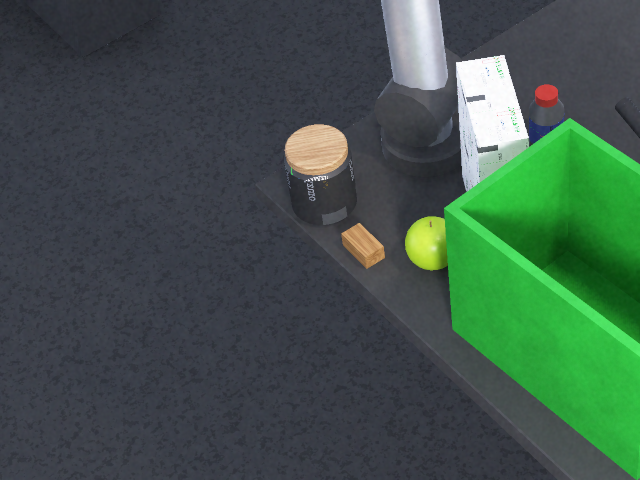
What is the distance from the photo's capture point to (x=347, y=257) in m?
1.97

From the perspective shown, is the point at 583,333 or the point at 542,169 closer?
the point at 583,333

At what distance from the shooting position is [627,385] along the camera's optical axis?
5.262 feet

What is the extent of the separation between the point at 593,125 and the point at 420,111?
270 millimetres

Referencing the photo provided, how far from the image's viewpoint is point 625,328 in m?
1.84

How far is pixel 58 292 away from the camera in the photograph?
2862 mm

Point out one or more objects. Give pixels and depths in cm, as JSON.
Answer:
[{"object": "block", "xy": [363, 245], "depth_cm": 195.3}, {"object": "bottle", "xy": [544, 113], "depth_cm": 200.0}]

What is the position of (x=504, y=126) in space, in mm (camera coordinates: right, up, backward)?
(218, 134, -1812)

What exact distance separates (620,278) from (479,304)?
0.21 m

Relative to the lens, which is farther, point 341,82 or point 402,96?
point 341,82

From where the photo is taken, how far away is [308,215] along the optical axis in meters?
2.00

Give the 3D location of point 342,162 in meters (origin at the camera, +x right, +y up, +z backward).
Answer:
(0.029, 0.099, -1.948)

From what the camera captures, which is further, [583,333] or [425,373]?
[425,373]

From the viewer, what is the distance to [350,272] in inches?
77.02

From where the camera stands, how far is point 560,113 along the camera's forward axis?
200.5cm

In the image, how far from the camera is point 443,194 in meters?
2.03

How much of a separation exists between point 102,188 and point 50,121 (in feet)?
0.80

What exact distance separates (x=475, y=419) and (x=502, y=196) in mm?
889
